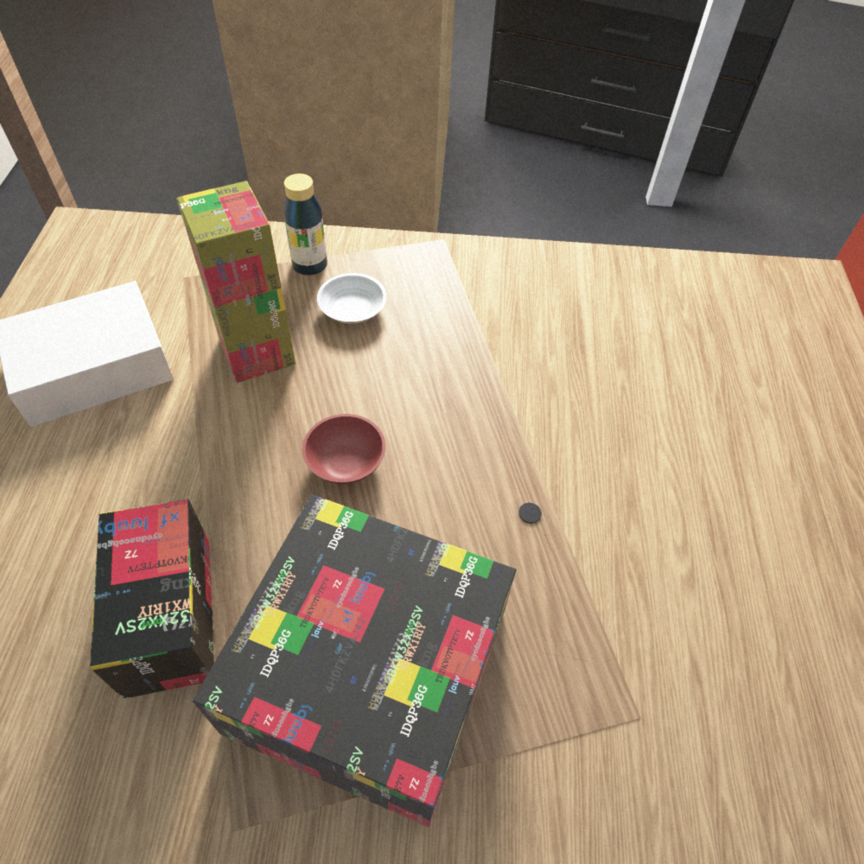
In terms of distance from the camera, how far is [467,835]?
1.682 ft

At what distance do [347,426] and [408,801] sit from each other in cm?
34.9

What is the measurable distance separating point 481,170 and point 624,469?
1.858m

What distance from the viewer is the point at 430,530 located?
655 mm

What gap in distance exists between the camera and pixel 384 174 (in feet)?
5.637

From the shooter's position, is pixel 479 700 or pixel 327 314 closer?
pixel 479 700

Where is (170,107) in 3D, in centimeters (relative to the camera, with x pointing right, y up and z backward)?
(-90.7, 112.6, -249.8)

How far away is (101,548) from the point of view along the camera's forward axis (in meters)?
0.552

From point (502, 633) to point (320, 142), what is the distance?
4.556 feet

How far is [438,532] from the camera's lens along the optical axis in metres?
0.654

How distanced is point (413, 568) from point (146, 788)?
0.823ft

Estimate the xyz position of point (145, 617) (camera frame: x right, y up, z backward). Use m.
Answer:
(-0.207, -0.134, -0.521)

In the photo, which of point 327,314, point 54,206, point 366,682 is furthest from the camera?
point 54,206

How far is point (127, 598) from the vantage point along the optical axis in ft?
1.735

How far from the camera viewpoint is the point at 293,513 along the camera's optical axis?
66.1 centimetres

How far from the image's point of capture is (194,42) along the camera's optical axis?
2767 millimetres

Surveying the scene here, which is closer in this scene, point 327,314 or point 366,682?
point 366,682

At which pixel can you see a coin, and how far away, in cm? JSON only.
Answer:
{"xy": [530, 512], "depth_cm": 66.6}
